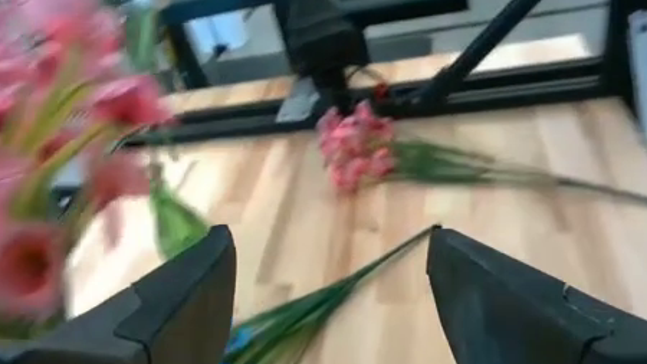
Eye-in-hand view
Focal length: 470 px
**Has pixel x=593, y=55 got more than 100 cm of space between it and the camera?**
No.

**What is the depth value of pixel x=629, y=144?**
52.1 cm.

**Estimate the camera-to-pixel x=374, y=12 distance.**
88.1 cm.

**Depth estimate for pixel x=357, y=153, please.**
58.2 cm.

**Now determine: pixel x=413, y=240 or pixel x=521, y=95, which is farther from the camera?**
Pixel x=521, y=95.

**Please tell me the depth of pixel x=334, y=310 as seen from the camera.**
44.4 cm.

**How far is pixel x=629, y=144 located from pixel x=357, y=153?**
29.4 cm.

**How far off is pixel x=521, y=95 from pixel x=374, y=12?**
37.9 cm.

